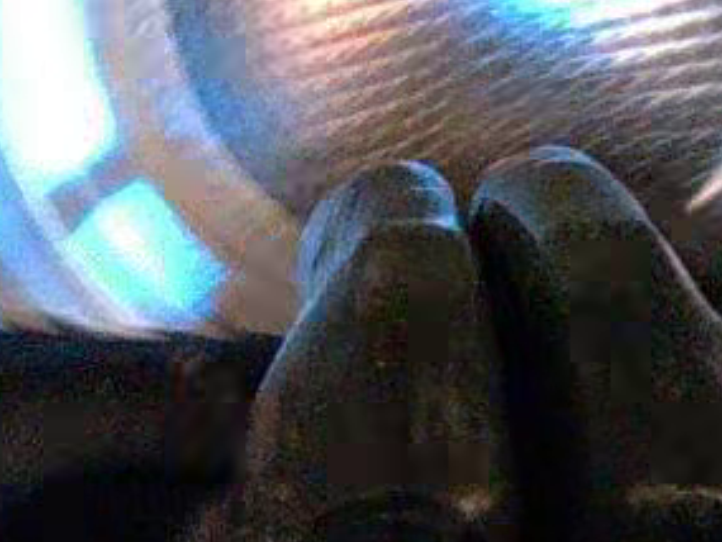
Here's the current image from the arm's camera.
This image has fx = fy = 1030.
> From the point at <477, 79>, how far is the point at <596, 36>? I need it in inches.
2.2
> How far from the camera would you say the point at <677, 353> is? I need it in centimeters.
6.5
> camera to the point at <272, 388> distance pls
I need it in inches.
2.6
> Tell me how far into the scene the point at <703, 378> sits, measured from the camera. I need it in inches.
2.5
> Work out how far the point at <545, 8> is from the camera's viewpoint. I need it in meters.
0.456
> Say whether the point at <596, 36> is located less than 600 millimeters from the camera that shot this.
Yes.
